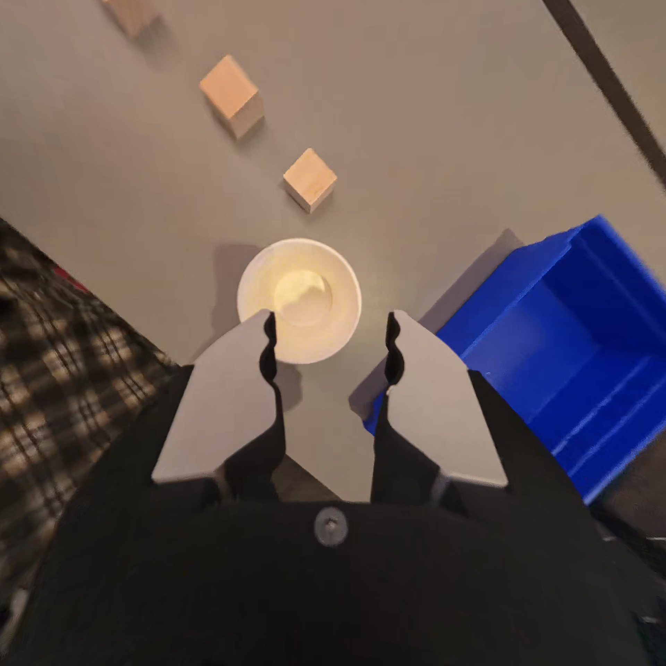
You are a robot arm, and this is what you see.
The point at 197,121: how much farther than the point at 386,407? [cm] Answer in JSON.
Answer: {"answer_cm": 21.8}
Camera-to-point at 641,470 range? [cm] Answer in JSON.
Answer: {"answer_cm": 130.8}
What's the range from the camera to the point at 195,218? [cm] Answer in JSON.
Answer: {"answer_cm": 31.1}
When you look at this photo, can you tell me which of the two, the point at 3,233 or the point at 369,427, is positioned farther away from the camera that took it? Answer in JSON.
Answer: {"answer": "point at 3,233"}
